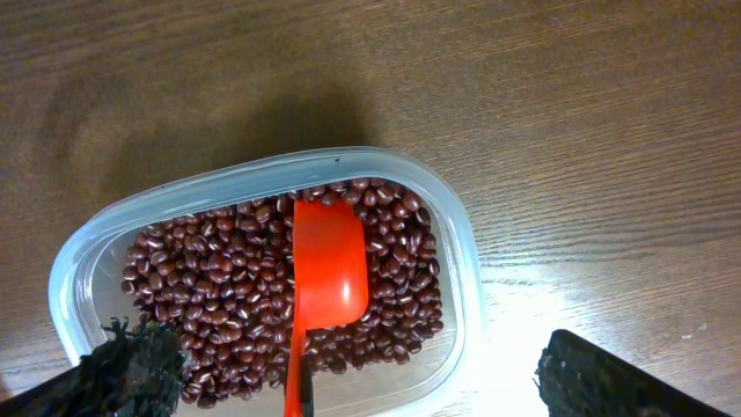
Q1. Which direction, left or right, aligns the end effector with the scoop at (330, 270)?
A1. Left

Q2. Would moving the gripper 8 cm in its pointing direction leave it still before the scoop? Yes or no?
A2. No

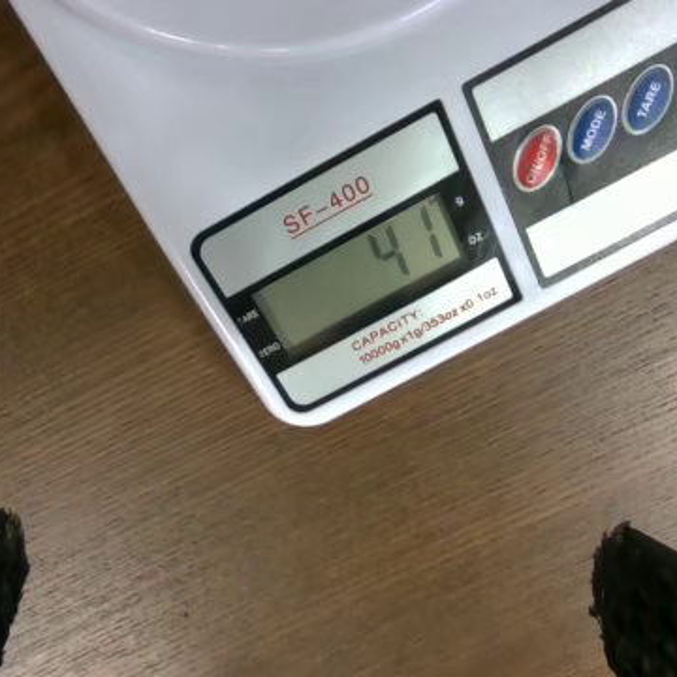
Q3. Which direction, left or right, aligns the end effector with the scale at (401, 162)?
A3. Right

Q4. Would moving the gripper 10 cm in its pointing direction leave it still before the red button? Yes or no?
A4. No

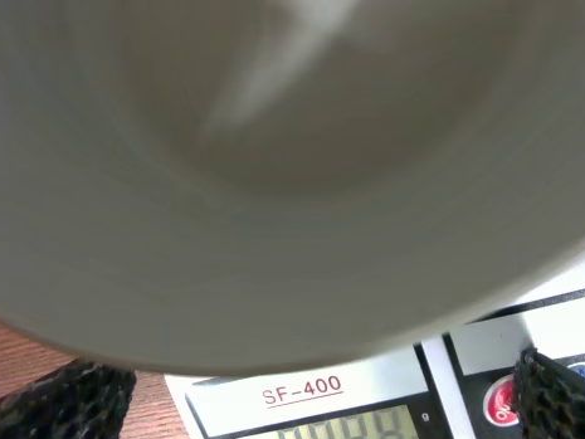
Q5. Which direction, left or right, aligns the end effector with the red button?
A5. Right

